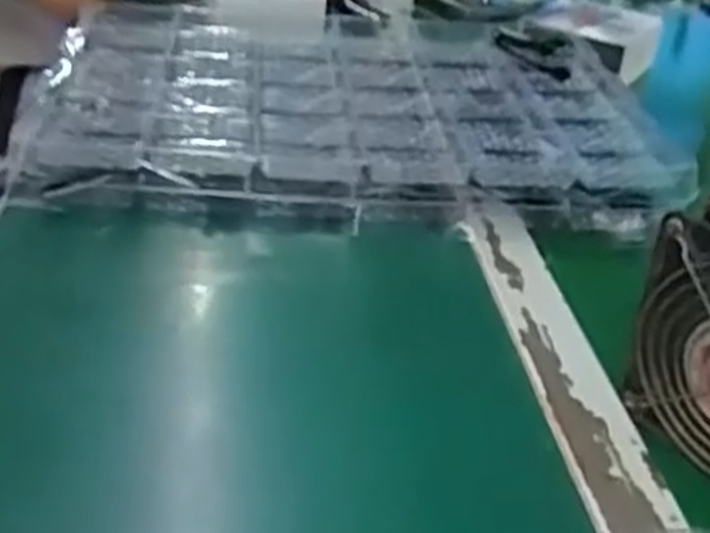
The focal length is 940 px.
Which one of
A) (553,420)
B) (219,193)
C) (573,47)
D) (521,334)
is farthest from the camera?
(573,47)

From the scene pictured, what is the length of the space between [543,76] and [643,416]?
416mm

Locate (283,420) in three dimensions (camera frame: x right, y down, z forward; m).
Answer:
(-0.047, 0.101, 0.616)

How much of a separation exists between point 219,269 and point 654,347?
27.5 centimetres

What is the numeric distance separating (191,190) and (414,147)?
0.529 feet

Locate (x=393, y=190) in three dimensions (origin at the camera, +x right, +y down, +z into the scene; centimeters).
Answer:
(2.5, -4.9, 61.4)

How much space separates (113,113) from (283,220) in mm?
165

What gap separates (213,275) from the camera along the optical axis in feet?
1.992

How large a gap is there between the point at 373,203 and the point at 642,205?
0.176 metres

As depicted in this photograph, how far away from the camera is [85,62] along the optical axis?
73.7 centimetres

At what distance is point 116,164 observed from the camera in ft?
1.998

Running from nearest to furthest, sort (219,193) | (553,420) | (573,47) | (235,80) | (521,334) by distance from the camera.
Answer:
(553,420) < (521,334) < (219,193) < (235,80) < (573,47)

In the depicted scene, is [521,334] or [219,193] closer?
[521,334]

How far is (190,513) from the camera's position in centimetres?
65.4

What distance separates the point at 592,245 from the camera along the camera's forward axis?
0.633 meters

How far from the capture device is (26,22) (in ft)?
3.049

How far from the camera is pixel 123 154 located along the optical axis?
0.615m

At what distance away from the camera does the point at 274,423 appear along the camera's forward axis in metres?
0.629

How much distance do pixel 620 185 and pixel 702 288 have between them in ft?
0.695

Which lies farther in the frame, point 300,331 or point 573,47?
point 573,47

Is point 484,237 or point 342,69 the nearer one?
point 484,237

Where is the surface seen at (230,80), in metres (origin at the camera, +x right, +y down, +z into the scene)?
(-0.099, -0.148, 0.749)

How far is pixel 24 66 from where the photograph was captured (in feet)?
3.144
